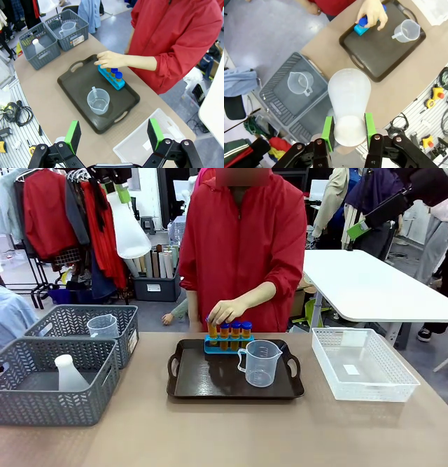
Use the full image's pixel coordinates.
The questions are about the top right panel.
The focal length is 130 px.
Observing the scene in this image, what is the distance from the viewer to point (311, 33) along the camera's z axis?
1.52 m

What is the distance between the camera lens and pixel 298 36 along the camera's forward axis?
153.9 cm

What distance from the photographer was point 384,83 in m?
0.64

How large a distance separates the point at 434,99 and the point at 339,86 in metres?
0.82

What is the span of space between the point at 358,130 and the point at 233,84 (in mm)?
1521

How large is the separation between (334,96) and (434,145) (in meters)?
1.11

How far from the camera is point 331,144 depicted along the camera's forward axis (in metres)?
0.12

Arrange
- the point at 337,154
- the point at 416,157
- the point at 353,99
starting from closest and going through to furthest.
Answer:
the point at 416,157
the point at 353,99
the point at 337,154

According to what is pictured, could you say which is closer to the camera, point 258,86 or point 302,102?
point 302,102

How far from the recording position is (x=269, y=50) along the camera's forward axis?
160.6 centimetres

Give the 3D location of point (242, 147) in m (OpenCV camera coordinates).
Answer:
(-0.903, 0.601, 0.951)

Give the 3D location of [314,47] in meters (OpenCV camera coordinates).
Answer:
(-0.109, -0.184, 0.648)

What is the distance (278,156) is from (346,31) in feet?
5.67

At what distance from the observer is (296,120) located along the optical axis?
57.7 centimetres

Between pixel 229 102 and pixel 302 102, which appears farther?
pixel 229 102

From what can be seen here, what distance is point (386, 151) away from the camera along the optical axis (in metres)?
0.10

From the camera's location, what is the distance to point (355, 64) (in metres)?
0.60
